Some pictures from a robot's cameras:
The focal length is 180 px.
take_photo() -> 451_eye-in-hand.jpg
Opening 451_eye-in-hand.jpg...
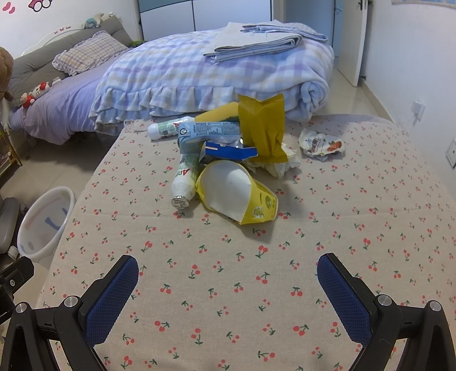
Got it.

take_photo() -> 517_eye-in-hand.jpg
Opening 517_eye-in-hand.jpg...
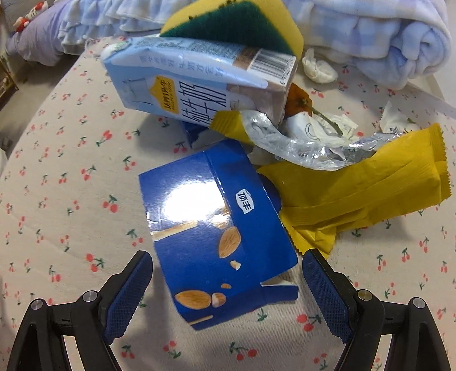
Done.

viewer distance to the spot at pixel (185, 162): 12.3 centimetres
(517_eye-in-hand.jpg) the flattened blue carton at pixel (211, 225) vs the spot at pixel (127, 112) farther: the spot at pixel (127, 112)
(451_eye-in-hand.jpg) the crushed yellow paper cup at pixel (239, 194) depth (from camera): 24.0 centimetres
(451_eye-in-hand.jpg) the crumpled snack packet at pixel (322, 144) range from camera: 36.8 centimetres
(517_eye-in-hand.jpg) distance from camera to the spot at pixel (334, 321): 6.2 centimetres
